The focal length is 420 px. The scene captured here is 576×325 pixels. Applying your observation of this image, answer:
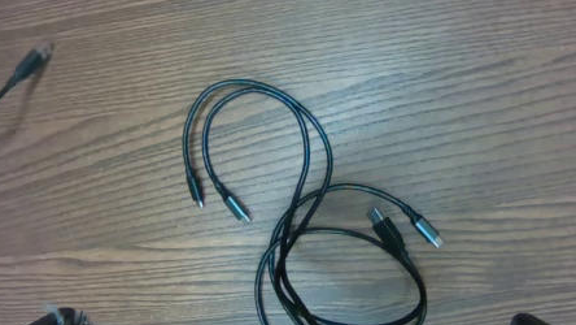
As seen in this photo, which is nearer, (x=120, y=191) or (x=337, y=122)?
(x=337, y=122)

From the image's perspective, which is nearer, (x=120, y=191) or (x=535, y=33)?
(x=535, y=33)

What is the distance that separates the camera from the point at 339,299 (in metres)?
0.359

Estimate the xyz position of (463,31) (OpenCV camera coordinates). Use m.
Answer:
(0.146, -0.108, 0.347)

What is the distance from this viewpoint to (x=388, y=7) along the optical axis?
35.6 centimetres

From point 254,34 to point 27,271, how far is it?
30.3 cm

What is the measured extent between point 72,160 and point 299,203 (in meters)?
0.212

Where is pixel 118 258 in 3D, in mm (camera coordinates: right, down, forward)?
(-154, 87, 385)

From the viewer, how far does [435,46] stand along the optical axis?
0.350 meters

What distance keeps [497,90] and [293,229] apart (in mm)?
206

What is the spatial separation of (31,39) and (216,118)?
0.190m

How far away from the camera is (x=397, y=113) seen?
0.354m

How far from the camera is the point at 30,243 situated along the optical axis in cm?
39.6

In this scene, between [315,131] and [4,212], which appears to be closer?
[315,131]

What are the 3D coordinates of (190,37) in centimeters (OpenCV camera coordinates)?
(-8.6, -11.0, 37.8)

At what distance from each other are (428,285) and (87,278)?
0.306 m

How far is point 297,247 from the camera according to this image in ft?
1.194

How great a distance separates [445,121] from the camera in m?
0.349

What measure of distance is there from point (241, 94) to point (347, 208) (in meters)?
0.134

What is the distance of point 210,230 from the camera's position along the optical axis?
14.71 inches

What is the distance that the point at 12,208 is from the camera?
0.399 meters
